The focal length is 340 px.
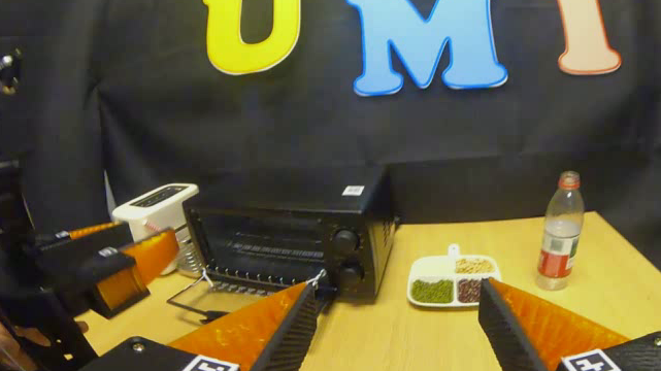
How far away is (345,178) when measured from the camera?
0.595 meters

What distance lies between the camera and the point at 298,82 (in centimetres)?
73.0

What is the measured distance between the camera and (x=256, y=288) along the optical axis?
1.725 feet

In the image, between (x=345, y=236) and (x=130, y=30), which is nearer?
(x=345, y=236)

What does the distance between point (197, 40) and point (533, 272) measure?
98.9cm

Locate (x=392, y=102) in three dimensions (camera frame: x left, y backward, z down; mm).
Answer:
(-130, -680, -201)

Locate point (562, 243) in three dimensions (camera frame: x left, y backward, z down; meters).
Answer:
(-0.334, -0.395, 0.110)

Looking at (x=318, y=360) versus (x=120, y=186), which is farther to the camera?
(x=120, y=186)

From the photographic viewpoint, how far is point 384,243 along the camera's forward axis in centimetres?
54.6

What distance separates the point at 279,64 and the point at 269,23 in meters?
0.126

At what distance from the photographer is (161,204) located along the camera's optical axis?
617mm

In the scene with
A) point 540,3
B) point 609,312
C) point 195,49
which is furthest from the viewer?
point 195,49

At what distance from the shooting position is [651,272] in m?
0.352

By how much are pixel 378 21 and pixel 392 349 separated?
70.0 centimetres

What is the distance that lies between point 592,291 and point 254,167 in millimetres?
786

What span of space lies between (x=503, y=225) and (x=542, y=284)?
10.14 inches

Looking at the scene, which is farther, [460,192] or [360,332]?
[460,192]

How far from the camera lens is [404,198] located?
736mm

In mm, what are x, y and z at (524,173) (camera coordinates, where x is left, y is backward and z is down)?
(-423, -639, -21)

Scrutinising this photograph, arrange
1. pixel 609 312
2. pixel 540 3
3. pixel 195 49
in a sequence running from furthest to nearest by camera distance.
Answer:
pixel 195 49, pixel 540 3, pixel 609 312

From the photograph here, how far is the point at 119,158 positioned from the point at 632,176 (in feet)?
4.779

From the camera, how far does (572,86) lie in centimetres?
54.8

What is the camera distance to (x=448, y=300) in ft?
1.480
